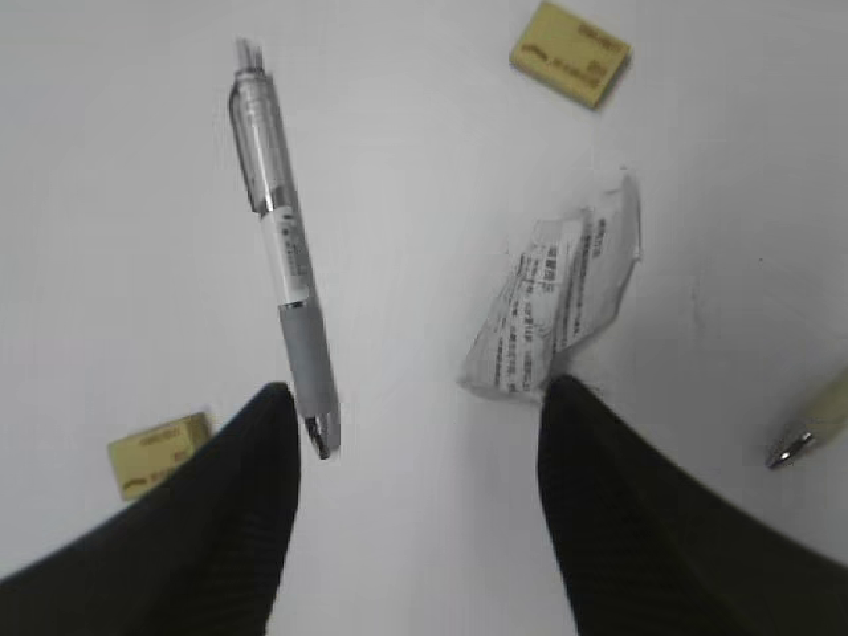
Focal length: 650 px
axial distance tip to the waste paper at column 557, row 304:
6 cm
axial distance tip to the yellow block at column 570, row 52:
12 cm
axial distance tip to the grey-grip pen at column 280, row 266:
11 cm
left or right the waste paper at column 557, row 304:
Right
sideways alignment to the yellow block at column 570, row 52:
Right by 5 cm
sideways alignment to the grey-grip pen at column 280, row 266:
Left by 5 cm
